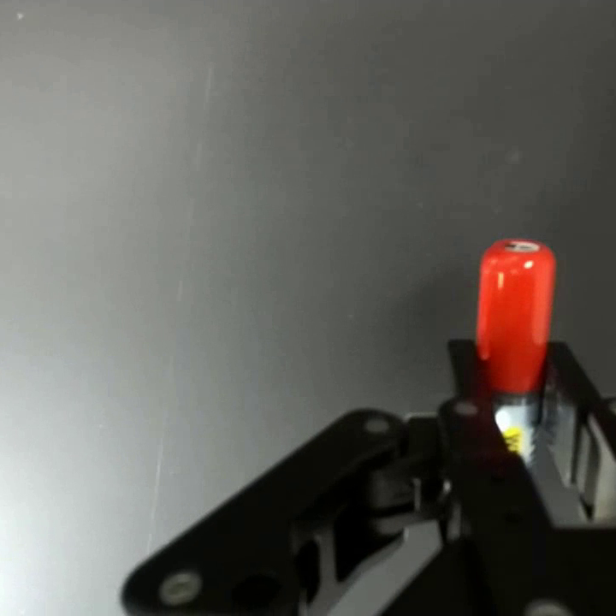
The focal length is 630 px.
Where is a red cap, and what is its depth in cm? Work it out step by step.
Location: (518, 259)
Edge pixels: (509, 393), (520, 239)
Apparent span = √((520 − 509)² + (393 − 239)²) = 154 px
Real span ≈ 4.0 cm
Distance = focal length × real span / apparent span = 630 × 4.0 / 154 = 16.4 cm
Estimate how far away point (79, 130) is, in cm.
16.8
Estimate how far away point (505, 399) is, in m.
0.16
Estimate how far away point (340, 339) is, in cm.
19.8
